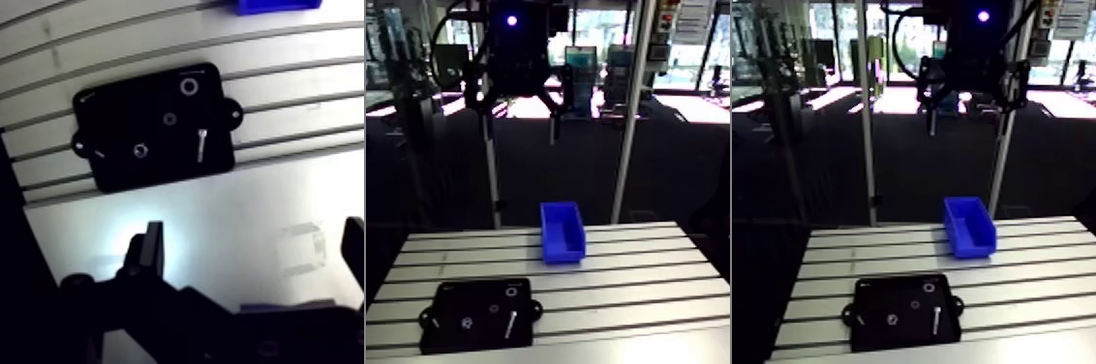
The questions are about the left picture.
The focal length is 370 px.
[request] What's the camera depth reading for the small nut at [141, 151] in millimetres?
[reply] about 514 mm
[request] the depth at the bolt at [202, 143] in millimetres?
[reply] about 504 mm
[request] is the spot at [82, 228] more distant from the lens than the black tray at [116, 106]
[reply] yes
[request] For this image, determine the depth of the spot at [316, 106]. [millimetres]
[reply] about 489 mm
[request] dist the black tray at [116, 106] to the small nut at [141, 151] in millimetres?
[reply] about 72 mm
[request] Distance of the spot at [44, 130] from camera < 1000 mm?
[reply] yes
[request] The spot at [168, 124] or the spot at [87, 267]: which one is farther away from the camera?
[reply] the spot at [87, 267]
